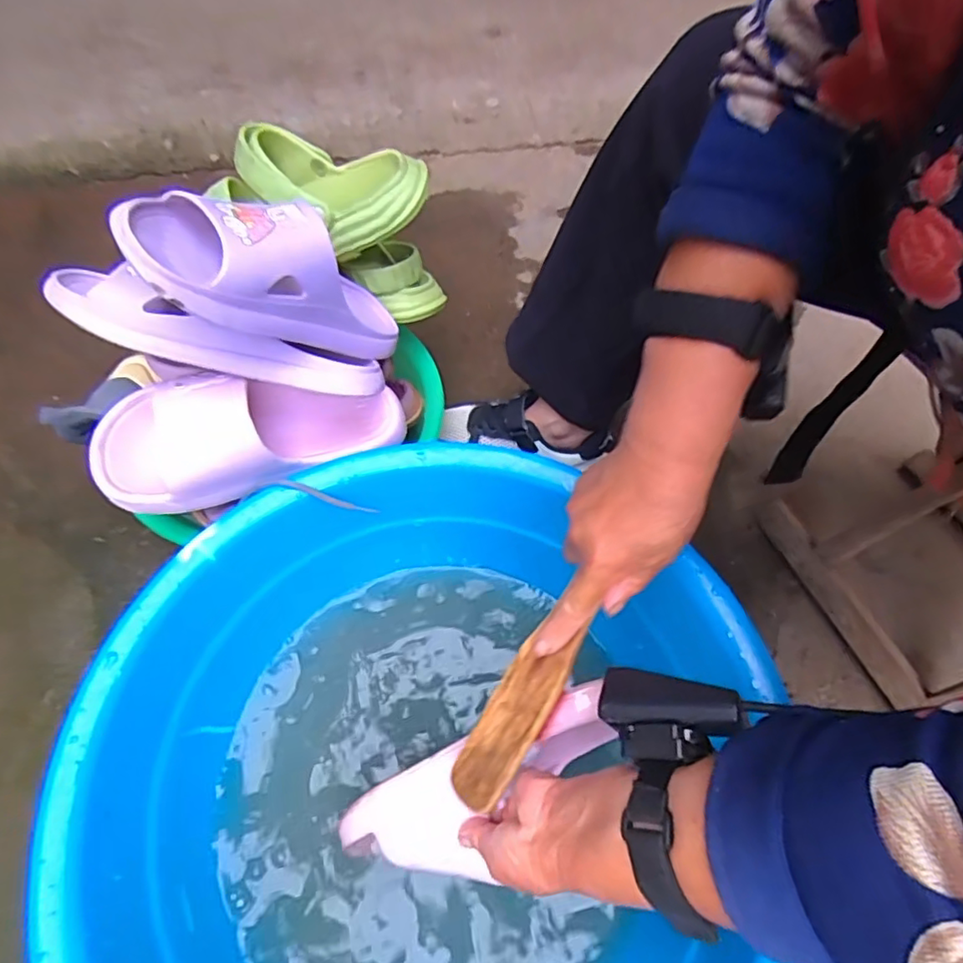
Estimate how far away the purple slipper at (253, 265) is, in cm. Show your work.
Opposite edges: (112, 238), (380, 302)
Physical span across the view ≈ 20.8 cm
Apparent span = √((380 - 112)² + (302 - 238)²) = 276 px
Focal length ≈ 600 px
Distance = focal length · physical span / apparent span = 600 · 20.8 / 276 = 45.2 cm
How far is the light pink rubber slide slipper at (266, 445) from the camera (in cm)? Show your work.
Opposite edges: (88, 464), (399, 400)
Physical span across the view ≈ 27.2 cm
Apparent span = √((399 - 88)² + (464 - 400)²) = 318 px
Distance = focal length · physical span / apparent span = 600 · 27.2 / 318 = 51.3 cm
